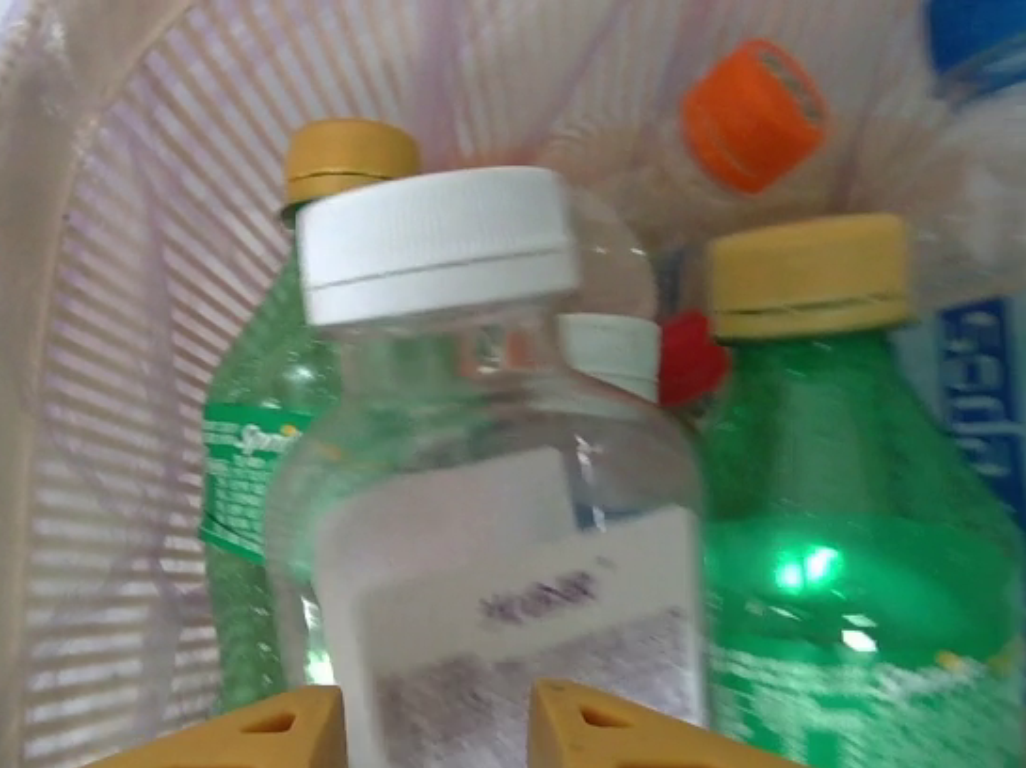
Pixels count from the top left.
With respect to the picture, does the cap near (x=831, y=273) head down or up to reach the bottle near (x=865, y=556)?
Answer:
Down
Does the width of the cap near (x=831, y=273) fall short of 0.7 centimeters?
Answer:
No
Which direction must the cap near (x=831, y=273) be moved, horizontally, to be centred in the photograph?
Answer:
Left
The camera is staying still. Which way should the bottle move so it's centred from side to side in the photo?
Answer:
Left
